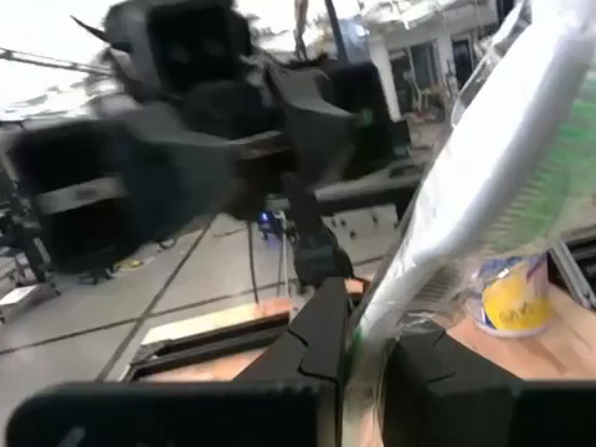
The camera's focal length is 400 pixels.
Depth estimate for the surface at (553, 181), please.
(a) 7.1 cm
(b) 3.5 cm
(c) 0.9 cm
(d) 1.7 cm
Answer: (a)
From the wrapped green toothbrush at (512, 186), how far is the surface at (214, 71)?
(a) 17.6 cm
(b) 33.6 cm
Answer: (a)
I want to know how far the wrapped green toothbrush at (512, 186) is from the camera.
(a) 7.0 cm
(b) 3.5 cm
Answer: (a)
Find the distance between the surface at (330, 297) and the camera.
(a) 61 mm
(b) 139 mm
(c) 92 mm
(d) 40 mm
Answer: (c)
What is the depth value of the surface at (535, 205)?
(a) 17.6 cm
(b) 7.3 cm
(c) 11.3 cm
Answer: (b)
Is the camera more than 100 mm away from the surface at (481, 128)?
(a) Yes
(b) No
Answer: (b)
